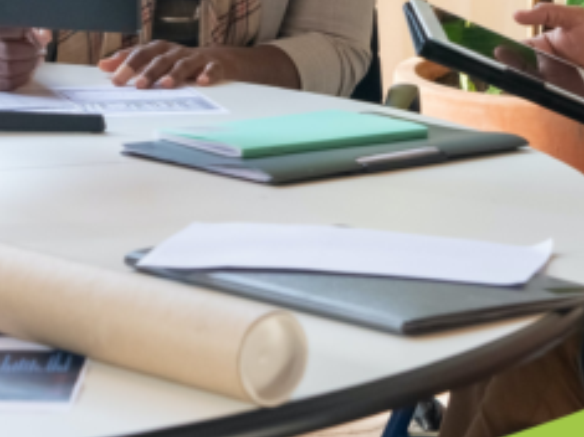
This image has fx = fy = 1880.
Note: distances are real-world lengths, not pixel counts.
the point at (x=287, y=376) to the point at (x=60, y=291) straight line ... 14.4 cm.
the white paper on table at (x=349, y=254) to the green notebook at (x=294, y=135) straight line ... 37.1 cm.
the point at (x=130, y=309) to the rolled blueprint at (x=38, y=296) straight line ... 5.9 cm.
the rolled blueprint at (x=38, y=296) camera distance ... 109.9 cm.
